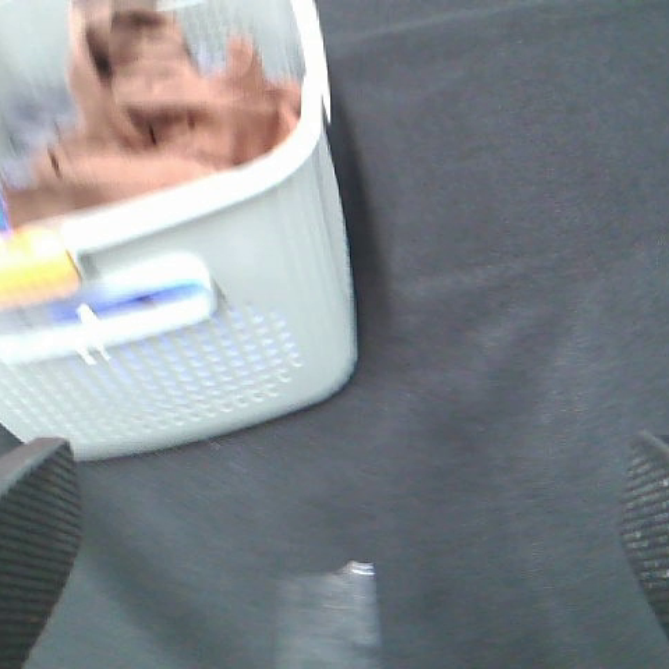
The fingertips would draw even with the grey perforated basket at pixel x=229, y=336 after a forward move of 238 mm.
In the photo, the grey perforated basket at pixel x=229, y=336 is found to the left of the gripper.
